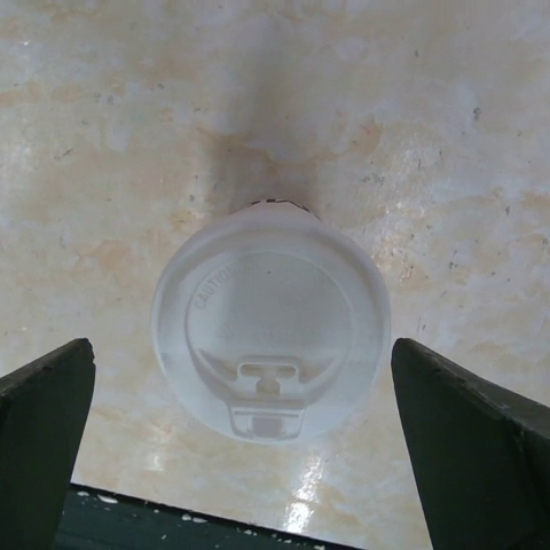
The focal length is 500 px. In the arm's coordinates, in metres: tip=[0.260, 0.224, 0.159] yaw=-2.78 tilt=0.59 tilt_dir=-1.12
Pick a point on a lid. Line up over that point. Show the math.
Lid: at (270, 315)
Spot straight below the gripper: (248, 318)
Gap right in the image ≈ 0.008 m
Gap up in the image ≈ 0.000 m
Image right, in the arm's axes = (cos(yaw), sin(yaw)) = (cos(-2.78), sin(-2.78)) = (-0.935, -0.354)
Image up, in the arm's axes = (-sin(yaw), cos(yaw)) = (0.354, -0.935)
Move = gap right × image right + gap up × image up = 0.008 × (-0.935, -0.354) + 0.000 × (0.354, -0.935) = (-0.007, -0.003) m
New position = tip + move = (0.260, 0.224) + (-0.007, -0.003) = (0.253, 0.221) m
Distance to move = √((-0.007)² + (-0.003)²) = 0.008 m
Lined up already (within 0.02 m)? 0.008 < 0.02, so yes
